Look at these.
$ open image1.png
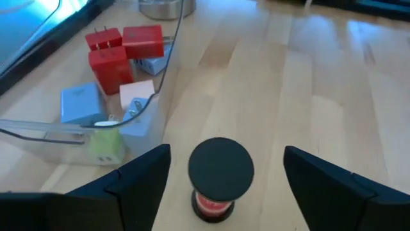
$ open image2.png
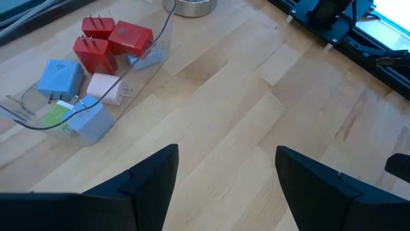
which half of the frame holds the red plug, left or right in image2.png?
left
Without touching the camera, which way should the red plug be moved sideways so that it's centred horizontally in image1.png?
right
